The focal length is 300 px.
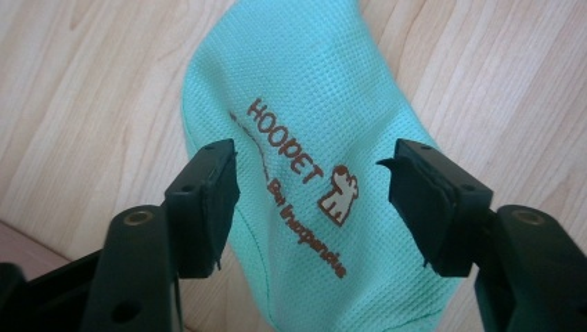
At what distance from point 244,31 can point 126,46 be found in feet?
0.30

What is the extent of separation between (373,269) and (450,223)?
3.04 inches

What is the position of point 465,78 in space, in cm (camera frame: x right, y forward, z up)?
(9.5, 16.5, 4.9)

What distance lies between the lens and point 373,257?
14.4 centimetres

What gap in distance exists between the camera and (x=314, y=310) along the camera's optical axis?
14.3cm

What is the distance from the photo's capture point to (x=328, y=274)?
139 millimetres

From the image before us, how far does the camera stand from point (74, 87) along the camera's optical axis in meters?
0.19

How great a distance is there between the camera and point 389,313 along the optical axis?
0.467 feet

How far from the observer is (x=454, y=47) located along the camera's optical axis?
0.543 ft

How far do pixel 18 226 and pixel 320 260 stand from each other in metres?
0.20

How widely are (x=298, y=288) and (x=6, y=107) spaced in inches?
8.53

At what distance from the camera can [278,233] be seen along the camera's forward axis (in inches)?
5.21

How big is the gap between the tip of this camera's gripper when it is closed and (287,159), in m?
0.03

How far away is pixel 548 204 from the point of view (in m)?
0.16

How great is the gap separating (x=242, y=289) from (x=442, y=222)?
0.427 ft

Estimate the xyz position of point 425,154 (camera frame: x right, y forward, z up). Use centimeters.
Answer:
(4.1, 9.4, 0.4)

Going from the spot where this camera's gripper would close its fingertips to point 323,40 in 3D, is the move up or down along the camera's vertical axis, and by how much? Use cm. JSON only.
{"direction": "up", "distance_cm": 6.3}

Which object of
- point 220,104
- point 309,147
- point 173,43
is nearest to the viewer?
point 309,147

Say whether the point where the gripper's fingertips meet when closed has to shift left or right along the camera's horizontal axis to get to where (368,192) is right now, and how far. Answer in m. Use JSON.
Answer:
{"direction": "right", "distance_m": 0.026}

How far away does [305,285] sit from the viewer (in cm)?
14.0

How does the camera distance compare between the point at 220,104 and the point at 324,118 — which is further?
the point at 220,104

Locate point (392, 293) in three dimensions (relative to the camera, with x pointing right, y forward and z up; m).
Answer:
(0.047, 0.142, -0.061)

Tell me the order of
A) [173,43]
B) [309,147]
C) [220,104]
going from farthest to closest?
[173,43], [220,104], [309,147]

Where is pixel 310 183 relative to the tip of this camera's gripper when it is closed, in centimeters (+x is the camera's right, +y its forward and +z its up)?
(-0.2, 1.9, 0.0)

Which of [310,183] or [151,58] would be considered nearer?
[310,183]

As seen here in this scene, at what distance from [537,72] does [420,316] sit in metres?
0.14

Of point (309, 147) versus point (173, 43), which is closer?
point (309, 147)
